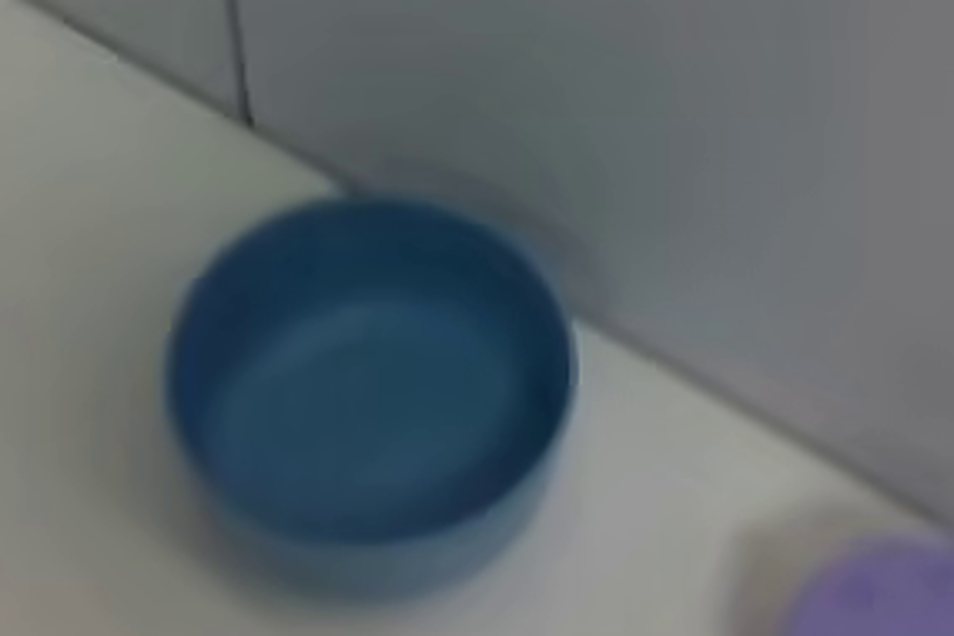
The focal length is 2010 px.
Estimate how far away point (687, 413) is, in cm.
61.8
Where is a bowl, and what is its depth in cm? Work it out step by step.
Pixel: (376, 373)
Edge pixels: (301, 583), (427, 205)
Size in pixels = √((427 - 301)² + (583 - 205)²) = 398 px
Actual size ≈ 12.0 cm
Distance = focal length · actual size / size in pixels = 2010 · 12.0 / 398 = 60.6 cm
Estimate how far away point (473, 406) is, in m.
0.606
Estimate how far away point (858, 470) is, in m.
0.592
